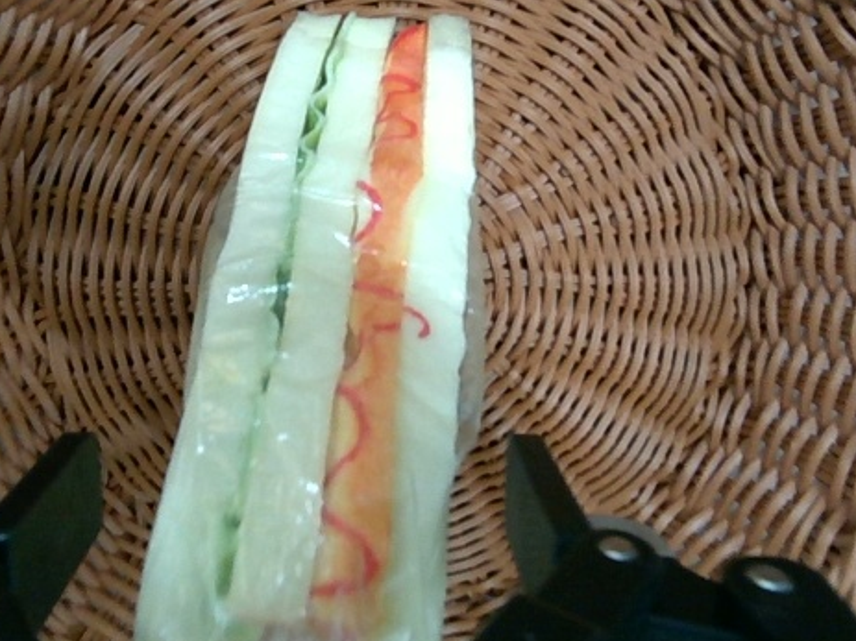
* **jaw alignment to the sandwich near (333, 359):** Right by 7 mm; up by 33 mm.
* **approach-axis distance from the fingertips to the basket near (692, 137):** 58 mm.
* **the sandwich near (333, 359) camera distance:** 128 mm.
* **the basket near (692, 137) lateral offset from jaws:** Right by 109 mm.
